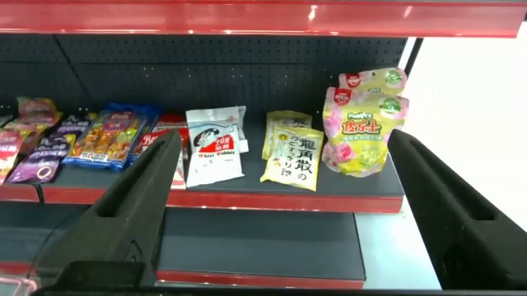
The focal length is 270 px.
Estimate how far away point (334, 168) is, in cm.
68.6
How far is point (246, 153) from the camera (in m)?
0.729
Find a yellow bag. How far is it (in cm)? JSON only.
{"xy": [291, 168], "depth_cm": 66.3}
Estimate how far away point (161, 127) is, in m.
0.788
